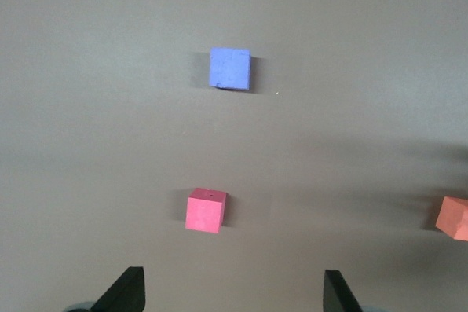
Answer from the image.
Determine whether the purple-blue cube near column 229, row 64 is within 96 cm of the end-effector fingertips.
yes

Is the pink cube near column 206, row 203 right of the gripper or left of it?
The pink cube near column 206, row 203? left.

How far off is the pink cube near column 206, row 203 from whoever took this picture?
About 52.9 cm.

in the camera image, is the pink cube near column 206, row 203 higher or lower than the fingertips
The pink cube near column 206, row 203 is higher in the camera image.

